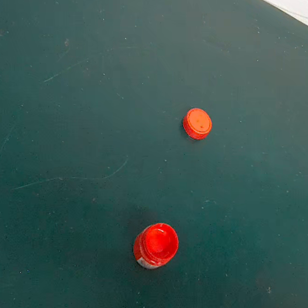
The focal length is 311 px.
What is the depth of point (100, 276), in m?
0.260
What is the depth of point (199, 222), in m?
0.319
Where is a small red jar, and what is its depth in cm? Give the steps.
Position in the image: (155, 245)
Edges: (138, 261), (174, 229)
Apparent size = sqrt((174 - 138)^2 + (261 - 229)^2) = 48 px
True size ≈ 4.0 cm
Distance = focal length * true size / apparent size = 311 * 4.0 / 48 = 25.9 cm
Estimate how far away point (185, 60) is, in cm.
40.8
